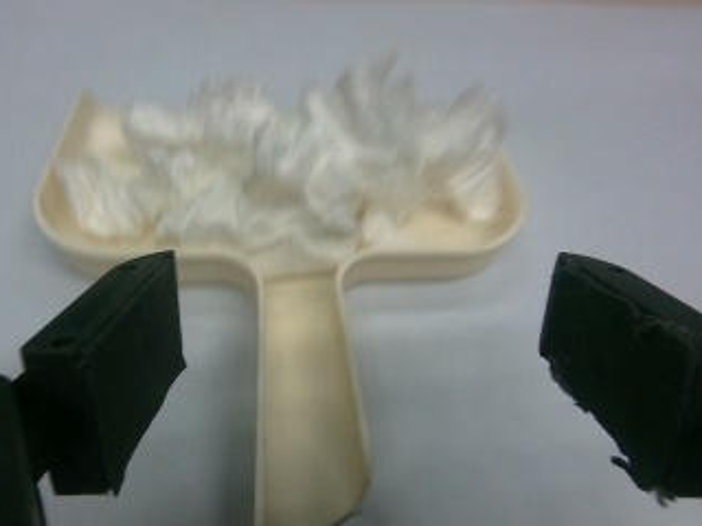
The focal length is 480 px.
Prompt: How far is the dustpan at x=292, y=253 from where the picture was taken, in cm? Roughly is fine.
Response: roughly 18 cm

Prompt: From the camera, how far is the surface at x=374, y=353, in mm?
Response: roughly 157 mm

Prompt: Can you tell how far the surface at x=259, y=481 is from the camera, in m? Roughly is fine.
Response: roughly 0.12 m

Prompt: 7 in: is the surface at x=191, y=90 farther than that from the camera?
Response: yes

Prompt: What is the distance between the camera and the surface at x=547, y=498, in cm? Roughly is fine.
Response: roughly 14 cm

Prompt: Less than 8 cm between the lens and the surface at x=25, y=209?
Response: no

